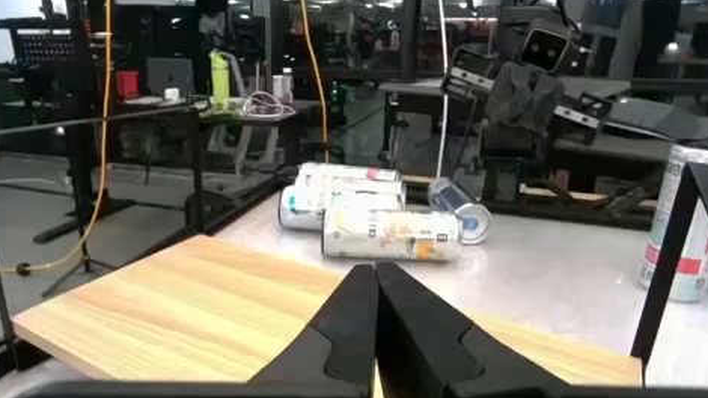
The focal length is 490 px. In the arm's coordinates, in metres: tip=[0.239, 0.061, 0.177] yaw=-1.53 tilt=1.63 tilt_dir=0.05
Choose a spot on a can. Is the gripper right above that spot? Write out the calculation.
Can: pixel (365, 232)
Going straight down, the gripper lands: below the picture
Error right in the picture: about 0.038 m
Error up in the picture: about 0.414 m
Picture right, in the arm's axes = (cos(yaw), sin(yaw)) = (cos(-1.53), sin(-1.53)) = (0.041, -0.999)
Picture up, in the arm's axes = (-sin(yaw), cos(yaw)) = (0.999, 0.041)
Move = error right * picture right + error up * picture up = 0.038 * (0.041, -0.999) + 0.414 * (0.999, 0.041) = (0.415, -0.021) m
New position = tip + move = (0.239, 0.061) + (0.415, -0.021) = (0.654, 0.040) m
Length of the move = sqrt(0.415^2 + (-0.021)^2) = 0.416 m
Lined up (within 0.02 m)? 0.416 >= 0.02, so no
